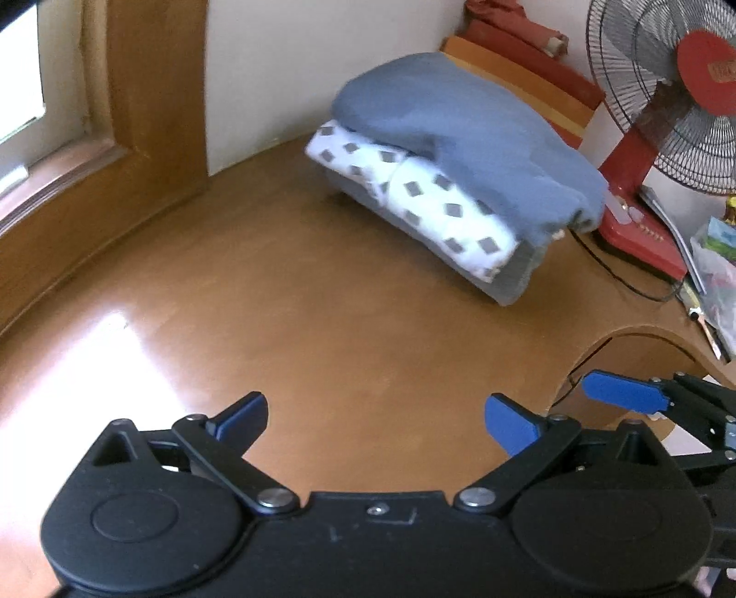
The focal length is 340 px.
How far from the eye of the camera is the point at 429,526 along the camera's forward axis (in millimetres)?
49

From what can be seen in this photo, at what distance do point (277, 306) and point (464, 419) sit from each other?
15.8cm

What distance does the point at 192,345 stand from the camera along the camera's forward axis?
0.215m

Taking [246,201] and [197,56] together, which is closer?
[197,56]

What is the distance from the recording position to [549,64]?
0.474 metres

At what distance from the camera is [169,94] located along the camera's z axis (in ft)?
0.712

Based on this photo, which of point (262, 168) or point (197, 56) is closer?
point (197, 56)

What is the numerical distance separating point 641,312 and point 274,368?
45.7 cm

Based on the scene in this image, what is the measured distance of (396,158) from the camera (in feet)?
0.801

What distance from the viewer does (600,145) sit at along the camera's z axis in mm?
509

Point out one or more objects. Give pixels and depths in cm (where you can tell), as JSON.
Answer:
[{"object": "black cord", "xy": [611, 273]}, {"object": "wooden table", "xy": [299, 322], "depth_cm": 24.6}, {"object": "red table fan", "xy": [667, 115]}]

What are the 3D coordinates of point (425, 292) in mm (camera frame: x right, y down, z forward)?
(44, -15, 290)

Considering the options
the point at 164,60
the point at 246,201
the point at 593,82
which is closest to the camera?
the point at 164,60

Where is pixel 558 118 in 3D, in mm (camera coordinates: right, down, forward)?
(368, -381, 535)

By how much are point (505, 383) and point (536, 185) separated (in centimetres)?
14.8

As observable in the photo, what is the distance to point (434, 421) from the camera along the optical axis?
0.218 metres

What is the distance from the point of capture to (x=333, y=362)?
0.231 meters

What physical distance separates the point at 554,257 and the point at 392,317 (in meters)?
0.242
